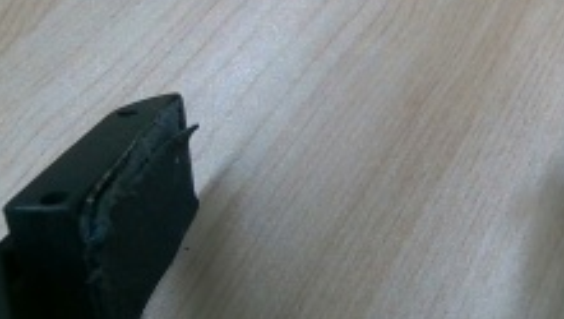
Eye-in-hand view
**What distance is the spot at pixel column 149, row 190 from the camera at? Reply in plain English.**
Estimated at 81 millimetres.

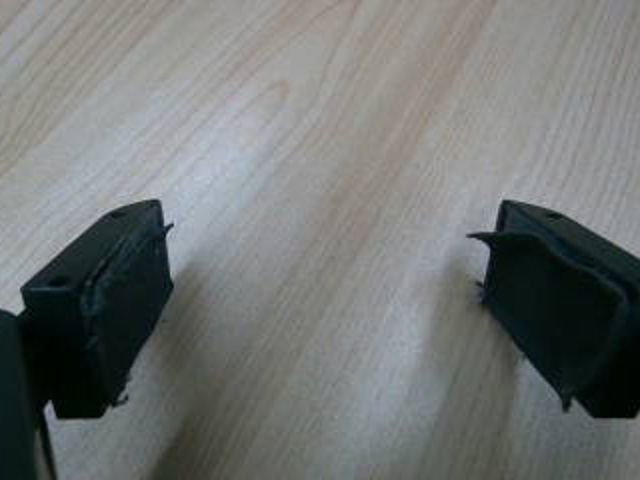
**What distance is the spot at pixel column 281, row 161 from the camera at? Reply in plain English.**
Estimated at 118 millimetres.

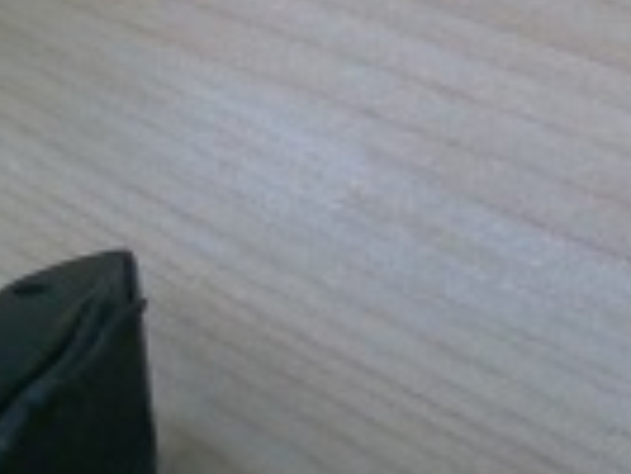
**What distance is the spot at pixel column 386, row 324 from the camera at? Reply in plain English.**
Estimated at 110 millimetres.

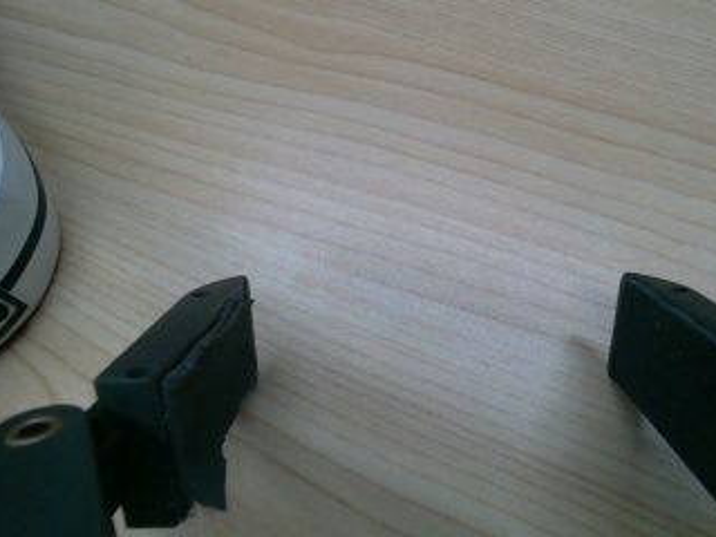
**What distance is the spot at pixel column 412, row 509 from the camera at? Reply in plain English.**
Estimated at 91 millimetres.

